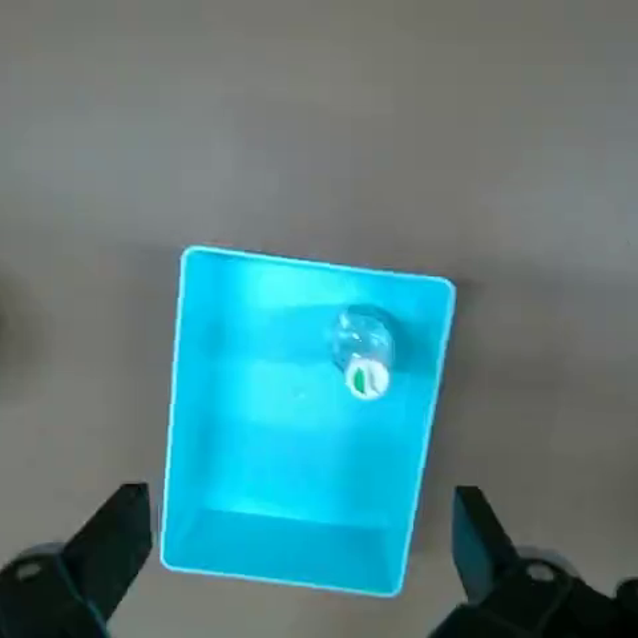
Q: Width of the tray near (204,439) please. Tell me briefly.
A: Around 242 mm, I'd say.
